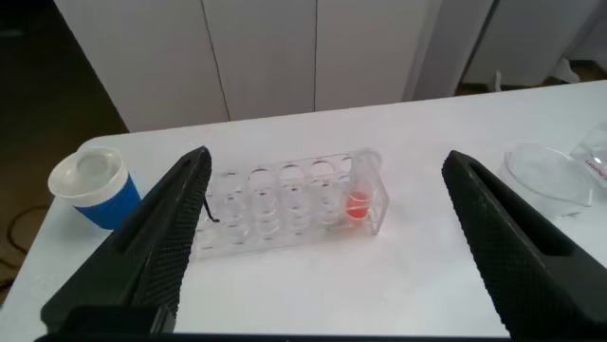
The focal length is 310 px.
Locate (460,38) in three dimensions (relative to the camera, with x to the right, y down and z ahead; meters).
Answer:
(0.602, -0.486, 1.125)

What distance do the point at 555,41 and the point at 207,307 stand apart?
1.950 m

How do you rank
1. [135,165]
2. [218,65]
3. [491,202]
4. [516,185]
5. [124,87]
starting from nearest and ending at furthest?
[491,202], [516,185], [135,165], [124,87], [218,65]

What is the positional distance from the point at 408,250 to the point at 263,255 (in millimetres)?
175

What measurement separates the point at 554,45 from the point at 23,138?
285.9 centimetres

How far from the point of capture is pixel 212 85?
123.8cm

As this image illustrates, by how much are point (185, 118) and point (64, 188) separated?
0.992m

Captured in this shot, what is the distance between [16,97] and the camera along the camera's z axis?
77.34 inches

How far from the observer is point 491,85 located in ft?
5.450

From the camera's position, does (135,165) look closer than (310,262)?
No

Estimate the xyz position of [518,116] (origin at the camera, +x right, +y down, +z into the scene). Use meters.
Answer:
(0.382, -0.093, 0.526)

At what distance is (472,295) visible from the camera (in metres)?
0.333

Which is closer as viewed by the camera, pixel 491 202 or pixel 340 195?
pixel 491 202

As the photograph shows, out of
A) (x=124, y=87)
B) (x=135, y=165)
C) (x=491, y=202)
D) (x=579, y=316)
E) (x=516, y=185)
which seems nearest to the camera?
(x=579, y=316)

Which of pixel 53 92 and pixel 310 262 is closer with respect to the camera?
pixel 310 262

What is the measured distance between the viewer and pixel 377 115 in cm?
53.3

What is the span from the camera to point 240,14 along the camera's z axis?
1063mm

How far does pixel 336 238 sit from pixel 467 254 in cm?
15.6

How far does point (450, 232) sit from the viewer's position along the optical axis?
0.384 meters

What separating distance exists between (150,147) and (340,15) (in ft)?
2.723

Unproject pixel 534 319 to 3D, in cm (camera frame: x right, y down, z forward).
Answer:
(5.6, 3.5, 7.1)

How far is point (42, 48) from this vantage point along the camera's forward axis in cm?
236.0

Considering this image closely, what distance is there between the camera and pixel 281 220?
35.5 cm
